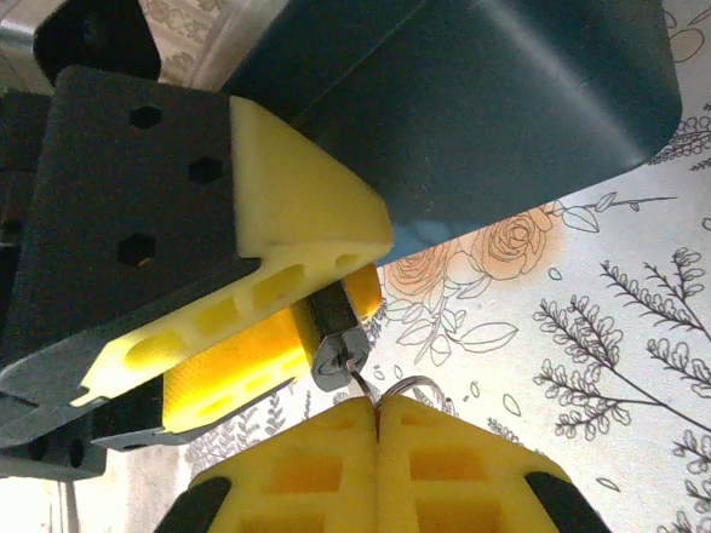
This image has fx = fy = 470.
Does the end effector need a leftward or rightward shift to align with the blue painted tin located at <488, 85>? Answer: I'm going with right.
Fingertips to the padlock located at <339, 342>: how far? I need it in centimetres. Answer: Looks like 1.7 cm.
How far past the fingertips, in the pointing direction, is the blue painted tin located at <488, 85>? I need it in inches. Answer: Looks like 0.7 in.
